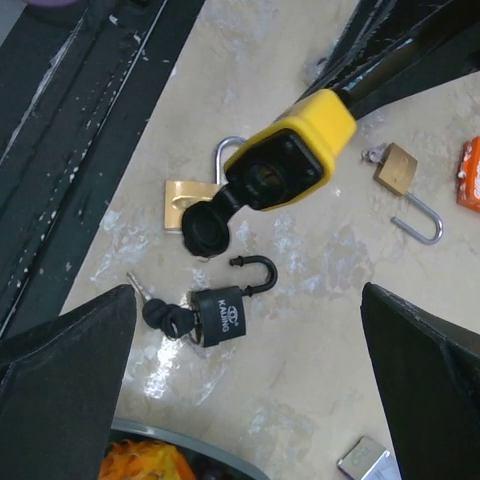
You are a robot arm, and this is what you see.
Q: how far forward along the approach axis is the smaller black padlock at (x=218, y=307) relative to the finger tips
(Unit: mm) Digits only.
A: 122
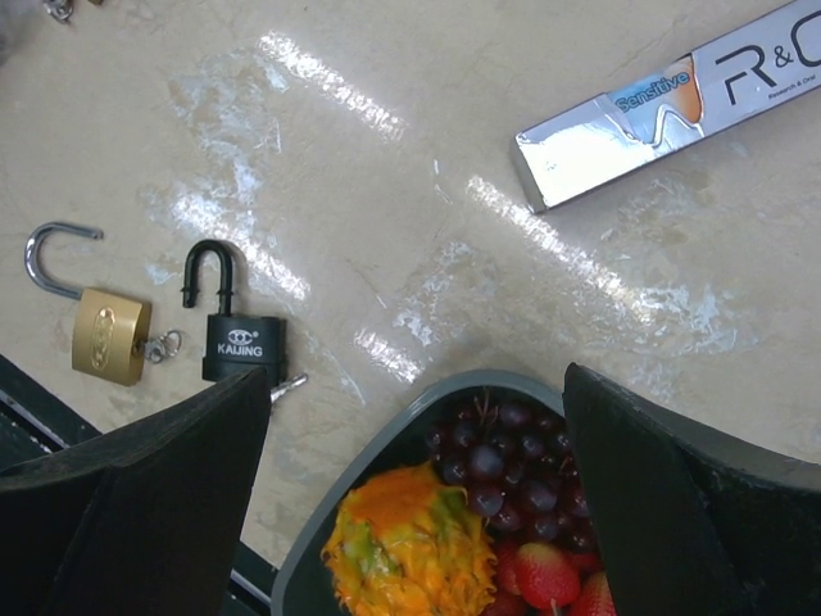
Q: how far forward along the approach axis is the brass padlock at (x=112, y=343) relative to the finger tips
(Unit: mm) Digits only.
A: 142
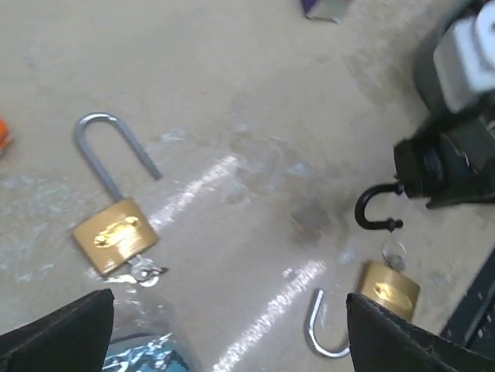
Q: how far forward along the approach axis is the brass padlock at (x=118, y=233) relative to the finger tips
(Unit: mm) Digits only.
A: 142
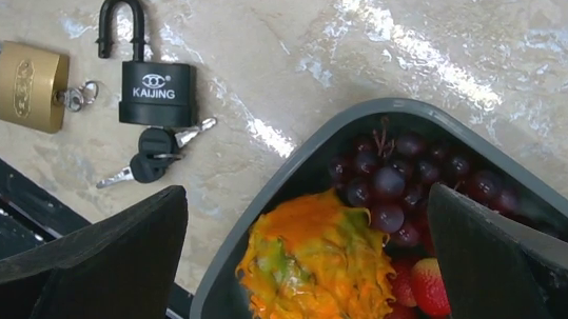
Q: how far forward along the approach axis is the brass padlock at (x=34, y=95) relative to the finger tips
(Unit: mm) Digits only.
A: 160
